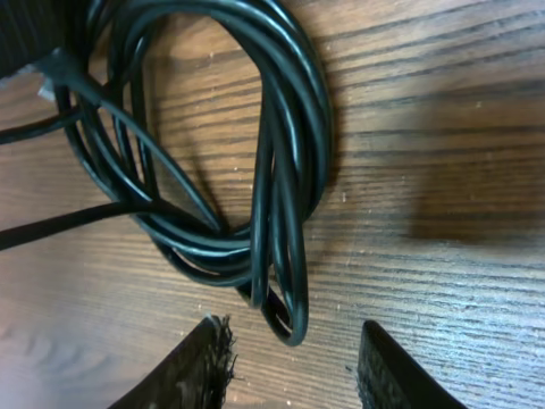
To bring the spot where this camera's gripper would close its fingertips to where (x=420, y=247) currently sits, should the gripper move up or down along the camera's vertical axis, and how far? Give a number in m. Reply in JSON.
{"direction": "up", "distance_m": 0.021}

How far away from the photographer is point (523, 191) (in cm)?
9.5

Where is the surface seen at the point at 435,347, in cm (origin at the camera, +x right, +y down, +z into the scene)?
(5.6, 4.9, 12.1)

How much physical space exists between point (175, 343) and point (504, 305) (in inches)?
6.20

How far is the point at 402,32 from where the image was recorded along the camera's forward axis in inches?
3.97

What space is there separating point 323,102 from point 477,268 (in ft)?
0.227

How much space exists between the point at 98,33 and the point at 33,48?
5.1cm

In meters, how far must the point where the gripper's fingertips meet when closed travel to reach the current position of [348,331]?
0.051

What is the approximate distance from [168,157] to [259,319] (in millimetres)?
78

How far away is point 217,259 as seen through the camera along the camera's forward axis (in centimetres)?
15.0

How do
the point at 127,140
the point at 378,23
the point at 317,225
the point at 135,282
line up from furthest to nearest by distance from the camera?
the point at 135,282 > the point at 127,140 > the point at 317,225 > the point at 378,23

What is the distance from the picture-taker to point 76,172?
0.656 ft

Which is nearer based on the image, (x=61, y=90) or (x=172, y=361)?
(x=172, y=361)

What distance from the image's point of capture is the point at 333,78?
115mm

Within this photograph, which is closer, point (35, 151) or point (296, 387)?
point (296, 387)

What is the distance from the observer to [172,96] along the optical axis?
0.152 m

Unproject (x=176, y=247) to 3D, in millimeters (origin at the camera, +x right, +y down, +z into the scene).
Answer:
(-39, 17, 154)

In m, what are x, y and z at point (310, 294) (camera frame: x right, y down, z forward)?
(0.015, 0.035, 0.143)

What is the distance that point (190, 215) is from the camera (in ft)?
0.523

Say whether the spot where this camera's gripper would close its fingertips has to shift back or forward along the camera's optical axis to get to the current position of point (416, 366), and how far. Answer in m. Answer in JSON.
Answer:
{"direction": "back", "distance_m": 0.027}

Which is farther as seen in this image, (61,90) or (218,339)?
(61,90)

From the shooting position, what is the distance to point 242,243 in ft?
0.460

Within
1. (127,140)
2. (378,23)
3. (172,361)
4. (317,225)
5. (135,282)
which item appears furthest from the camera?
(135,282)

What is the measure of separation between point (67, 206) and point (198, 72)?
0.123 metres

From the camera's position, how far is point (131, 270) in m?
0.199

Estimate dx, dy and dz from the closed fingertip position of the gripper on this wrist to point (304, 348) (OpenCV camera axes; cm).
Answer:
(0.7, 2.5, 5.7)
